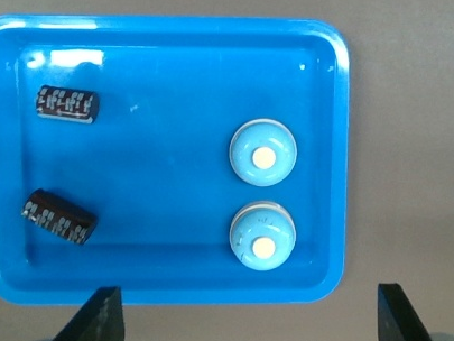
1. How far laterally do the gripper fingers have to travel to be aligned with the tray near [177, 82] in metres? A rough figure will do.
left by 0.08 m
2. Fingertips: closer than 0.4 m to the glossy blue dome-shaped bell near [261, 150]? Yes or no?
yes
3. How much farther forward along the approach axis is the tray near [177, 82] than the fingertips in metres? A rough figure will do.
approximately 0.26 m
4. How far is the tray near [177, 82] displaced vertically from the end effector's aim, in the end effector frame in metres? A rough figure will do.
up by 0.08 m
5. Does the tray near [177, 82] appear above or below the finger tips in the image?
above
